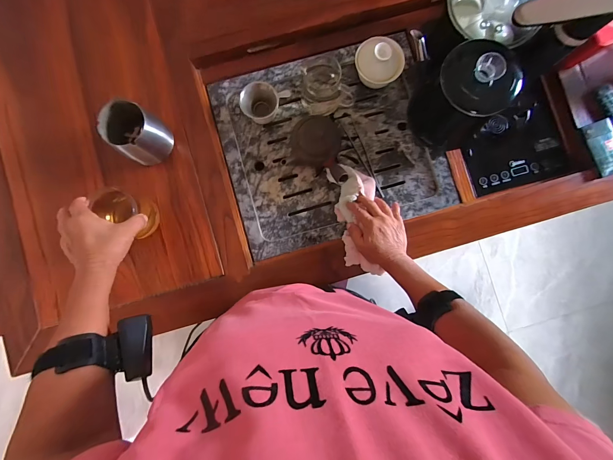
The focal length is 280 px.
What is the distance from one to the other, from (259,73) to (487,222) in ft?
1.73

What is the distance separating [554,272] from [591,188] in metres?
0.95

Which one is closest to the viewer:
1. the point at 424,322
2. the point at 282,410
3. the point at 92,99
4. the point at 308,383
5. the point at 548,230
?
the point at 282,410

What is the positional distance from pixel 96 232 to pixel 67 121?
29.7 centimetres

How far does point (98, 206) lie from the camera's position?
0.45 m

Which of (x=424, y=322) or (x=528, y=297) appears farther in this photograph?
(x=528, y=297)

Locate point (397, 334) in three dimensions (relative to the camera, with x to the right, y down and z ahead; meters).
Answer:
(0.079, 0.090, 0.243)

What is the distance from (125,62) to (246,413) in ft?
2.08

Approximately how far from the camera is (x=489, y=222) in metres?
0.52

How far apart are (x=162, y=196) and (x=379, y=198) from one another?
1.342 feet

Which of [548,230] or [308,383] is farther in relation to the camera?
[548,230]

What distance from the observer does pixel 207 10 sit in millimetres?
515

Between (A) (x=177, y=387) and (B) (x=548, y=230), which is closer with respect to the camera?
(A) (x=177, y=387)

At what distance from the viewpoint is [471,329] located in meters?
0.34

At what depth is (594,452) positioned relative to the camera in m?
0.19

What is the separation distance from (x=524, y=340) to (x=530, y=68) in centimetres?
123.8

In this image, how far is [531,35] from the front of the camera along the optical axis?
461mm

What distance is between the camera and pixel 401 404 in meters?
0.18

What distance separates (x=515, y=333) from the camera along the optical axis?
1.22 meters

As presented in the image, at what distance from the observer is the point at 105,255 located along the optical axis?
0.37 meters

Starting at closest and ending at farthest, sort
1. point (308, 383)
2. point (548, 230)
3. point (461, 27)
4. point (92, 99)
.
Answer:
point (308, 383), point (461, 27), point (92, 99), point (548, 230)

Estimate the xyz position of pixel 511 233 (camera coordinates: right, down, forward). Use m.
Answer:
(0.929, 0.016, 1.264)

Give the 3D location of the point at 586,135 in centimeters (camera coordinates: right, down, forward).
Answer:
(51.5, -17.5, 51.4)
